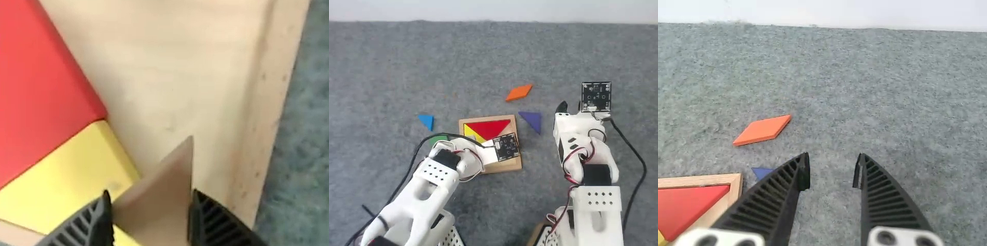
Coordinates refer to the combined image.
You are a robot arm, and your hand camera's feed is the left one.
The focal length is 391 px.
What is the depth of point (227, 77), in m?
0.147
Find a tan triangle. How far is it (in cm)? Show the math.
Pixel: (161, 228)
Opposite edges: (112, 205), (188, 208)
Size in the image = √((188 − 112)² + (208 − 205)²) = 76 px
True size ≈ 2.4 cm
Depth = focal length × true size / size in the image = 391 × 2.4 / 76 = 12.3 cm
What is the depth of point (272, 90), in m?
0.139
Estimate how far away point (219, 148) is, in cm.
15.3
